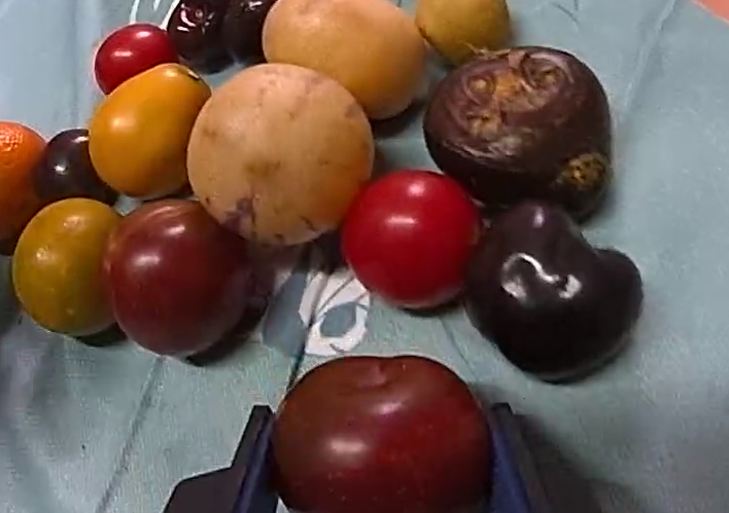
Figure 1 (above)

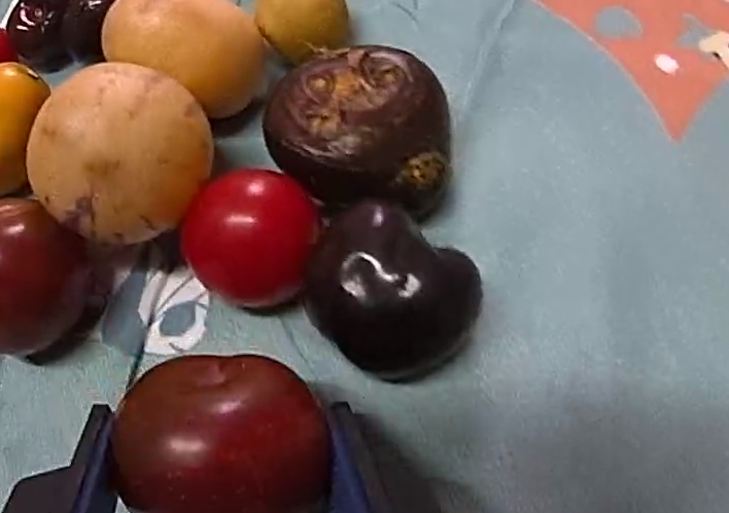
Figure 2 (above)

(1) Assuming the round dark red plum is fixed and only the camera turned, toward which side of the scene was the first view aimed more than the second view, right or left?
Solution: Left.
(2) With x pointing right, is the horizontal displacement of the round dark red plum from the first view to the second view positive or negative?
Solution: Negative.
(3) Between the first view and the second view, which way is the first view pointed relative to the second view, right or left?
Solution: Left.
